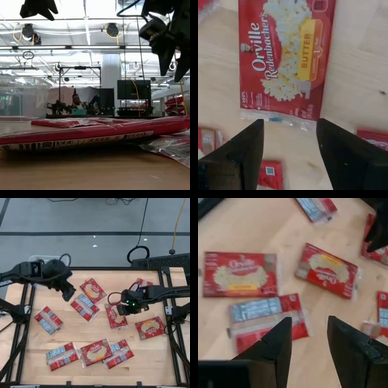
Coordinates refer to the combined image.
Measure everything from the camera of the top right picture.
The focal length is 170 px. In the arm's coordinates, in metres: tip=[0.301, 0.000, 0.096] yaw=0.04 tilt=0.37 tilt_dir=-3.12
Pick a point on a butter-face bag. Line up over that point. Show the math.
Butter-face bag: at (285, 55)
Going straight down, the gripper lands at: (312, 86)
Error right in the picture: about -0.031 m
Error up in the picture: about 0.031 m
Picture right, in the arm's axes = (cos(yaw), sin(yaw)) = (cos(0.04), sin(0.04)) = (0.999, 0.040)
Picture up, in the arm's axes = (-sin(yaw), cos(yaw)) = (-0.040, 0.999)
Move = error right * picture right + error up * picture up = -0.031 * (0.999, 0.040) + 0.031 * (-0.040, 0.999) = (-0.032, 0.030) m
Target = tip + move = (0.301, 0.000) + (-0.032, 0.030) = (0.269, 0.030) m
Length of the move = sqrt((-0.032)^2 + 0.030^2) = 0.044 m
Already lined up (within 0.02 m)? 0.044 >= 0.02, so no
